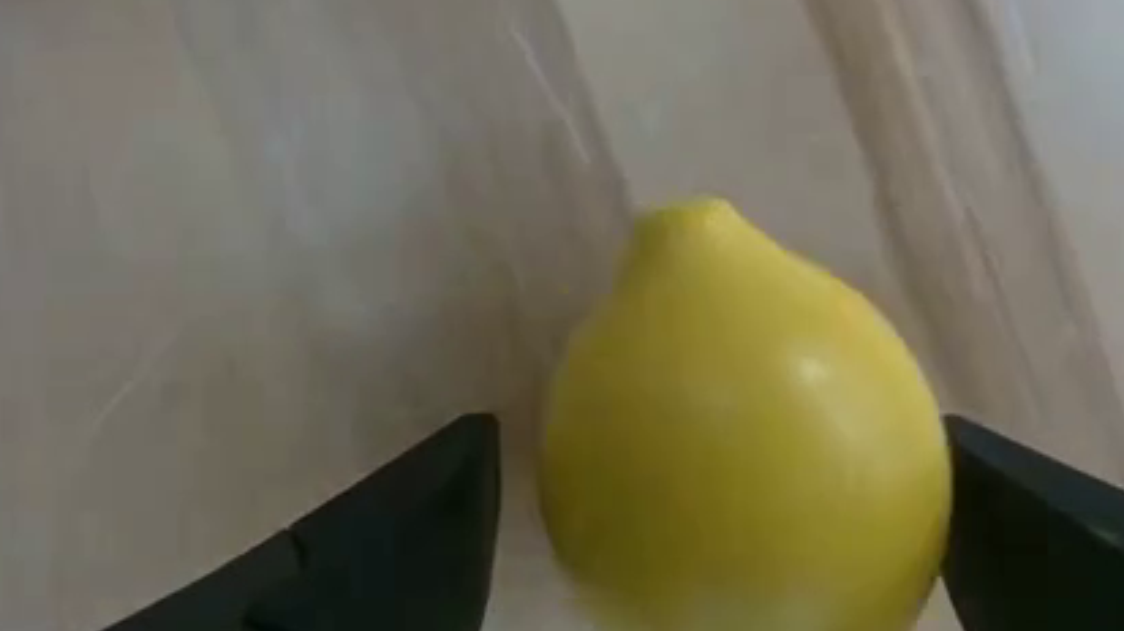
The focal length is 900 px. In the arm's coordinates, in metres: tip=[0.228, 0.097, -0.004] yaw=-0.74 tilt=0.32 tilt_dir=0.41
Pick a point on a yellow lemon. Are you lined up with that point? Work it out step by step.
Yellow lemon: at (744, 444)
Where the gripper would land: (738, 457)
Offset right in the image ≈ -0.005 m
Offset up in the image ≈ 0.007 m
Image right, in the arm's axes = (cos(yaw), sin(yaw)) = (cos(-0.74), sin(-0.74)) = (0.738, -0.674)
Image up, in the arm's axes = (-sin(yaw), cos(yaw)) = (0.674, 0.738)
Move = offset right * image right + offset up * image up = -0.005 * (0.738, -0.674) + 0.007 * (0.674, 0.738) = (0.001, 0.009) m
Target = tip + move = (0.228, 0.097) + (0.001, 0.009) = (0.229, 0.106) m
Distance to move = sqrt(0.001^2 + 0.009^2) = 0.009 m
Lined up (within 0.02 m)? 0.009 < 0.02, so yes
